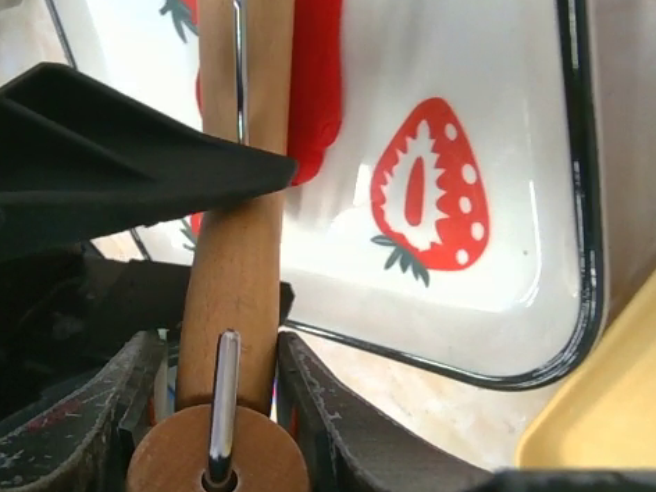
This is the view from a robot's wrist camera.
pixel x=284, y=42 depth	17.4 cm.
pixel x=637, y=185 camera depth	16.5 cm.
pixel x=463, y=324 depth estimate	21.8 cm.
pixel x=421, y=125 compared to pixel x=616, y=159, nearer	Pixel x=616, y=159.
pixel x=348, y=84 camera distance	20.9 cm.
pixel x=631, y=455 distance from lens	19.9 cm.
direct distance pixel x=284, y=42–pixel x=631, y=455	16.4 cm.
